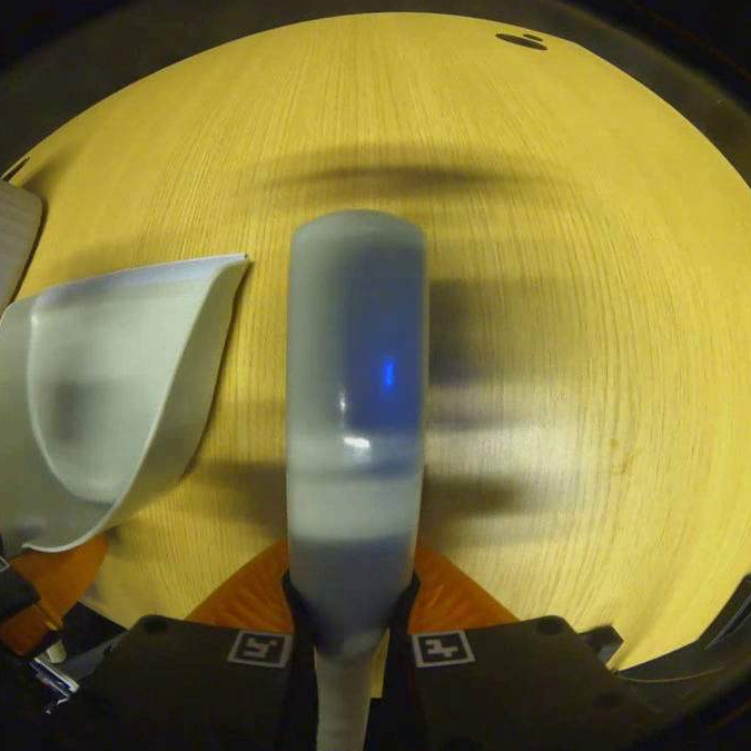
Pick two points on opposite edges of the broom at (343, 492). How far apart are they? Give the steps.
Real size ≈ 3.6 cm
Opposite edges: (287, 492), (421, 492)
Size in the image = 421 - 287 = 134 px
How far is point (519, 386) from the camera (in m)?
0.123
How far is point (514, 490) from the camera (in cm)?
12.6
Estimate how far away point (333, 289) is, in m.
0.082
